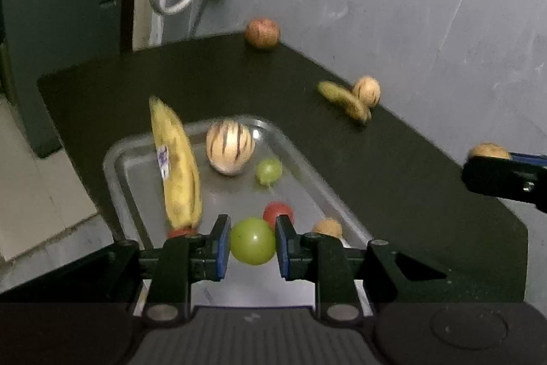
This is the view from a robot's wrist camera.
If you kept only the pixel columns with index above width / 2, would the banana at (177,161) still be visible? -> no
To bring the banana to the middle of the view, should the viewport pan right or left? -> left
